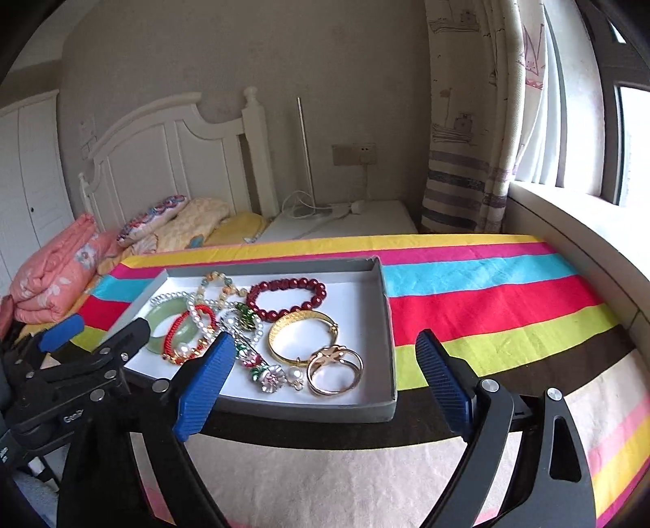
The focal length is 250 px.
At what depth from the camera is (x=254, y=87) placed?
0.781 m

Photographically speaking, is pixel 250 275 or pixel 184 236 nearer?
pixel 250 275

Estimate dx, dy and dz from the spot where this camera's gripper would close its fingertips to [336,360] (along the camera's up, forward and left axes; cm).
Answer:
(-3.5, 5.5, -0.7)

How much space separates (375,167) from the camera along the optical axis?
948mm

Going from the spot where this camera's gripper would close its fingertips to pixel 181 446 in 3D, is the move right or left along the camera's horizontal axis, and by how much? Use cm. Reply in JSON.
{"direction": "left", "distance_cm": 4.0}

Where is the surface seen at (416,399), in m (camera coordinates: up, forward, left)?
(-0.094, 0.154, -0.064)

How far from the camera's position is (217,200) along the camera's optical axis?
3.404 feet

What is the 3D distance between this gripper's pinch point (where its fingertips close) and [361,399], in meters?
0.068

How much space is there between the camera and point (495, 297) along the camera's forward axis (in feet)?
0.752

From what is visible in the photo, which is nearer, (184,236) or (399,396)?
(399,396)

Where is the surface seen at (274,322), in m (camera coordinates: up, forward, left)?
(-0.053, 0.240, 0.052)

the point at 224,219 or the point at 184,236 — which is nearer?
the point at 184,236

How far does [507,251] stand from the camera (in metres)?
0.306

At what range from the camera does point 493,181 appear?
419 mm

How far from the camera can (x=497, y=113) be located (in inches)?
13.65

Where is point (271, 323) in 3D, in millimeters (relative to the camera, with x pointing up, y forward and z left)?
(-55, 239, 54)

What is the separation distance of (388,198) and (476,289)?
831mm

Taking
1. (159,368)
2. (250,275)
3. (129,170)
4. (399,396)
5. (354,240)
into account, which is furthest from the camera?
(129,170)

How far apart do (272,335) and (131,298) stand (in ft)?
0.921

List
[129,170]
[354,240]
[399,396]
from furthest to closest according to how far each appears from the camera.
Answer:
[129,170], [354,240], [399,396]

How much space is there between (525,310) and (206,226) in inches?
39.30

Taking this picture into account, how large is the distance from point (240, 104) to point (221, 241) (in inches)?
23.68

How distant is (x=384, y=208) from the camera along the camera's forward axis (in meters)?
0.920

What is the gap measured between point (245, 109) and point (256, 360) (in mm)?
985

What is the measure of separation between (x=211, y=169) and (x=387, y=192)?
30.97 inches

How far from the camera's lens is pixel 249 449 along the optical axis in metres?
0.132

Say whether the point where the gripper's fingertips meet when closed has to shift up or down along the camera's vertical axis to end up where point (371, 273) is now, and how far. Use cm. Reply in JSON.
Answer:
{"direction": "up", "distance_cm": 3.1}
